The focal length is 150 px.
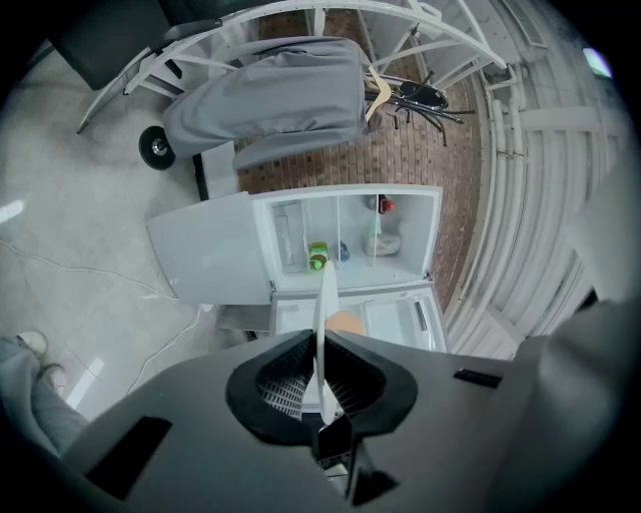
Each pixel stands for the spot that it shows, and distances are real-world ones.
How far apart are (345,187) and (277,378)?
1.935ft

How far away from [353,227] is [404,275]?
0.475 metres

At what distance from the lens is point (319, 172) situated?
993 mm

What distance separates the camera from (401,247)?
88.1 centimetres

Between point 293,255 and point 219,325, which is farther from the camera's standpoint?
point 219,325

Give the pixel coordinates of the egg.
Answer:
(345, 324)

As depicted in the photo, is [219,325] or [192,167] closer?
[192,167]

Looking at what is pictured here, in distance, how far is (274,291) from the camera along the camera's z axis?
0.726m

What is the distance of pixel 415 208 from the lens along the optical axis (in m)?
0.691

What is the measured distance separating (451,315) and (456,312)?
96mm

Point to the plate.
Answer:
[324, 296]

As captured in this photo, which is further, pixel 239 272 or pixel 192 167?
pixel 192 167

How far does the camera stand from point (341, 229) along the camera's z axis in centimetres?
104.4

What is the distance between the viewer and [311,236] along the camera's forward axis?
1063 millimetres

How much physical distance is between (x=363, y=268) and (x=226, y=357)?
841 mm

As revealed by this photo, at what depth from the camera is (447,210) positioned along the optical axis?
1.072m

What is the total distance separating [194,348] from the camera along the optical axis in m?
0.773

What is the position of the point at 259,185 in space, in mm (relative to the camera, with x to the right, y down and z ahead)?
(-436, -525, 1018)

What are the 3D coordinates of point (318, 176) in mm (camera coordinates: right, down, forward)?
(1, -571, 1005)
